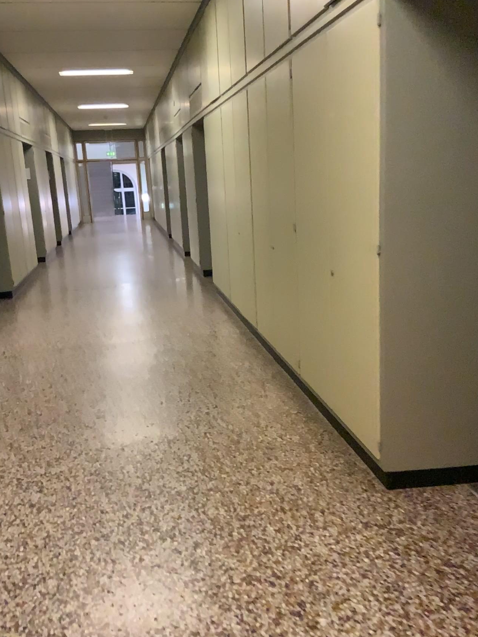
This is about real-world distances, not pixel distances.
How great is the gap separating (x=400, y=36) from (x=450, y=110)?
366mm

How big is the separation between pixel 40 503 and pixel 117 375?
179 centimetres

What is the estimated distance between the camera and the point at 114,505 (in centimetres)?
290

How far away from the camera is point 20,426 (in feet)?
12.6

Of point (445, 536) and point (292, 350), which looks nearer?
point (445, 536)

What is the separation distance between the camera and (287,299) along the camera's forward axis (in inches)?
166

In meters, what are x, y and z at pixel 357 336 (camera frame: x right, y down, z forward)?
(0.57, 0.09, 2.93)

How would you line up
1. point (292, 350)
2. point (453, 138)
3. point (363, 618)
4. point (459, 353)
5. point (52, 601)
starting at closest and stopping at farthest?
point (363, 618) → point (52, 601) → point (453, 138) → point (459, 353) → point (292, 350)

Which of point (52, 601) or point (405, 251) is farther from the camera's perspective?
point (405, 251)

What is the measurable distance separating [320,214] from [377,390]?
3.53ft

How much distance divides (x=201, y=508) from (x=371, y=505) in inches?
30.6

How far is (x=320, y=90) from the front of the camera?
3.11 metres

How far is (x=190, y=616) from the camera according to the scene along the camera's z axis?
2.16 meters

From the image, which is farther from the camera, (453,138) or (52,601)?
(453,138)

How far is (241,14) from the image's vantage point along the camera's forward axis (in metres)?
4.61

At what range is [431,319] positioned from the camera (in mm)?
2669

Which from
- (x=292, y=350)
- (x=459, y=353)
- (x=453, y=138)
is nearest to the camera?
(x=453, y=138)

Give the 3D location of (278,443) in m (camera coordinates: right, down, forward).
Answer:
(0.22, 0.71, 3.45)

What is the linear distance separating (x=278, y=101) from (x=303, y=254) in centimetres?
105

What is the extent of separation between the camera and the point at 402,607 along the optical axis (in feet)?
7.01

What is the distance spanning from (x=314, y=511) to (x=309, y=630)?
72 cm

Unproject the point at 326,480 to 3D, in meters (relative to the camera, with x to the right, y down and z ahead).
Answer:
(0.43, 0.80, 3.02)

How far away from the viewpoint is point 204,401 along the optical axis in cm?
411
